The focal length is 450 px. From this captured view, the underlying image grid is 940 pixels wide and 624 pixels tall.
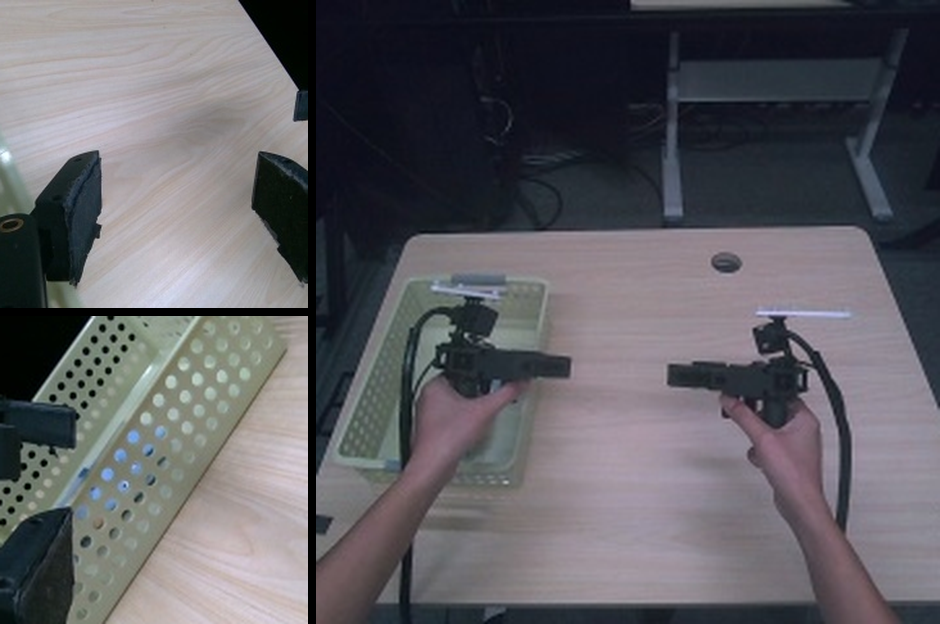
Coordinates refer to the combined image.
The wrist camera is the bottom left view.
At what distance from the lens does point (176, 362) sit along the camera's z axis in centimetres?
30.1

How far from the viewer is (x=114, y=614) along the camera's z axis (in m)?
0.32

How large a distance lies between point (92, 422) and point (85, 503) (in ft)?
0.71

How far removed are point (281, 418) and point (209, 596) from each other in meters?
0.13

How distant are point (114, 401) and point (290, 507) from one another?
27.8cm

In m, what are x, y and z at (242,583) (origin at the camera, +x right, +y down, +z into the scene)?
(0.052, 0.067, 0.260)

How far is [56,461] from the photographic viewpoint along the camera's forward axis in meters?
0.48

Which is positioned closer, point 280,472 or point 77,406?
point 280,472

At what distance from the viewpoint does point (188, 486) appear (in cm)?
33.3

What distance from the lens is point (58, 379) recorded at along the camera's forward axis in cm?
46.3

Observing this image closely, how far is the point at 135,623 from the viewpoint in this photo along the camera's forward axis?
30.2cm

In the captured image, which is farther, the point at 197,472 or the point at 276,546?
the point at 197,472

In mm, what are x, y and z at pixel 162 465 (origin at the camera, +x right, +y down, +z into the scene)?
(6, -2, 319)

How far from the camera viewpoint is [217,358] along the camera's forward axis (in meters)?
0.32

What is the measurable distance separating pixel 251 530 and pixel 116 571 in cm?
10.0

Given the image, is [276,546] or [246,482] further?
[246,482]

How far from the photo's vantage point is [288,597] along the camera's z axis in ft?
0.77
